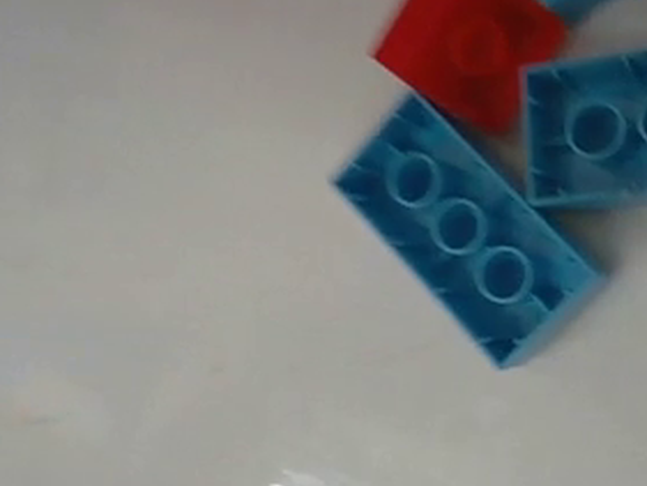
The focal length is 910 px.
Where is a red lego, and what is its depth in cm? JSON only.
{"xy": [468, 28], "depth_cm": 20.8}
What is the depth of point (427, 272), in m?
0.216
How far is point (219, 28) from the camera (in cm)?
26.6
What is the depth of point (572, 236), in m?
0.224
